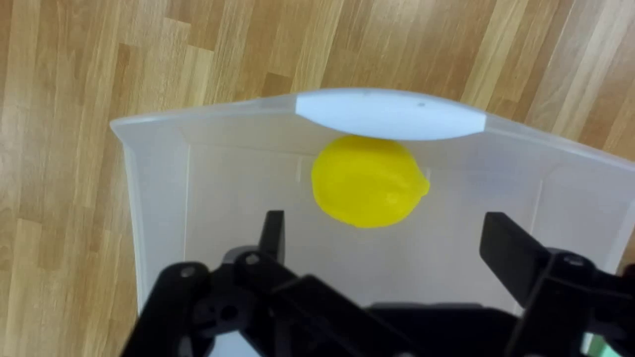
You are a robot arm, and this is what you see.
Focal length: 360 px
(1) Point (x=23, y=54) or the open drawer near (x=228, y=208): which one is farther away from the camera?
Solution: Point (x=23, y=54).
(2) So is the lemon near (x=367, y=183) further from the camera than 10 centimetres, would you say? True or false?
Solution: True.
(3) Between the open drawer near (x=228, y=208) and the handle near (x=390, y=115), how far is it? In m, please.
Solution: 0.132 metres.
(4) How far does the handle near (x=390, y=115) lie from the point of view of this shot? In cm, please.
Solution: 15.3 centimetres.
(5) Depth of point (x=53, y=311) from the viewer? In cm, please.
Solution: 42.3 centimetres.
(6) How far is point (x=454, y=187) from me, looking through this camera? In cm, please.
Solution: 23.1 centimetres.
